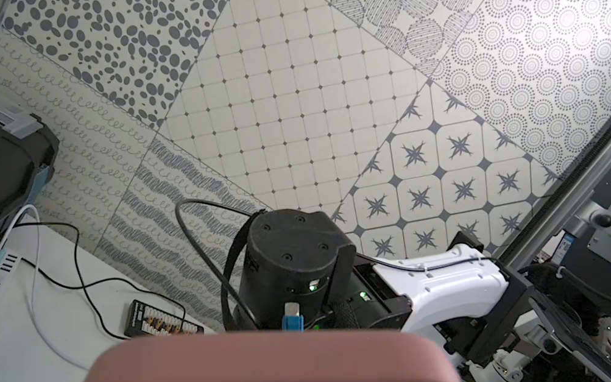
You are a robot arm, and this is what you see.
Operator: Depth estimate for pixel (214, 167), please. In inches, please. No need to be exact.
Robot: 30
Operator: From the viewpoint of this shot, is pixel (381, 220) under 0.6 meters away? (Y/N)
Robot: N.
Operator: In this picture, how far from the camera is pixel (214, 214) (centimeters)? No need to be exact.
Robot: 79
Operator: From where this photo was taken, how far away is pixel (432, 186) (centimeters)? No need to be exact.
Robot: 80
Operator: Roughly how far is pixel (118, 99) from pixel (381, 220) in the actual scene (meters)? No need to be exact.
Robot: 0.54
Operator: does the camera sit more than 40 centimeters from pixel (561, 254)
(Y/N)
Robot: Y.
